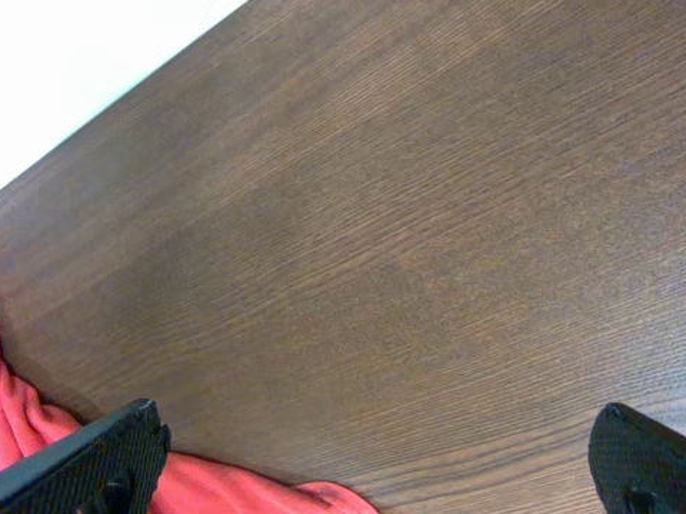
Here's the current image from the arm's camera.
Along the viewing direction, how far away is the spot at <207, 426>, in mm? 398 mm
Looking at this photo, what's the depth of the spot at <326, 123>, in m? 0.362 m
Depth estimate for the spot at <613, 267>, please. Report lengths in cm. 27.6 cm
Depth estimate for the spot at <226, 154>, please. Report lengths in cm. 40.0 cm
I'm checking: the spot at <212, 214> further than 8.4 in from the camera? yes
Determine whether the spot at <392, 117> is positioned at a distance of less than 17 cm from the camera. no
